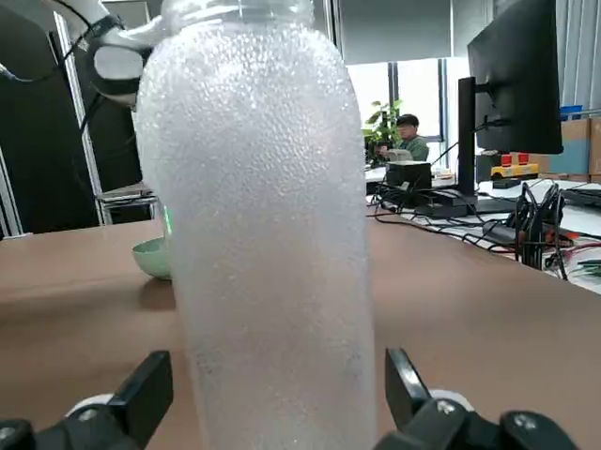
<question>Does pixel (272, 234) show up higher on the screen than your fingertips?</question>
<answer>yes</answer>
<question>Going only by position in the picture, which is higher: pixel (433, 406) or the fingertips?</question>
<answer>the fingertips</answer>
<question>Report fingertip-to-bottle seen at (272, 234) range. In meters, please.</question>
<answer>0.062 meters</answer>
